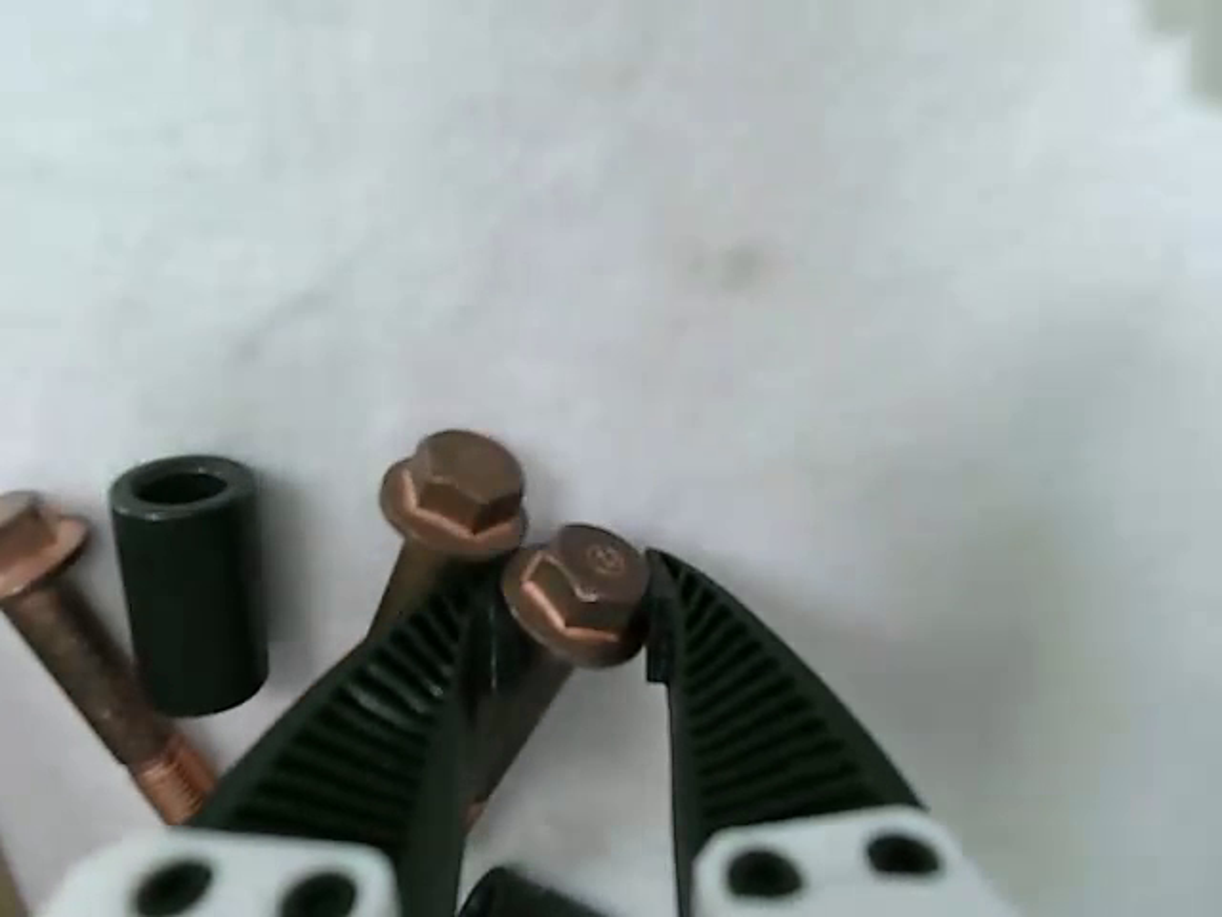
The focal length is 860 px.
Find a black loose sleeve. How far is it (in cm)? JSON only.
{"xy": [186, 585], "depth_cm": 12.8}
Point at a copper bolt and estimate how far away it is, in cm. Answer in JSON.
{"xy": [573, 608], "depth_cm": 11.7}
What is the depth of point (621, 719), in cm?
15.9
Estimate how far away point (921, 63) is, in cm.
11.6
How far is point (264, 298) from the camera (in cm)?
13.3
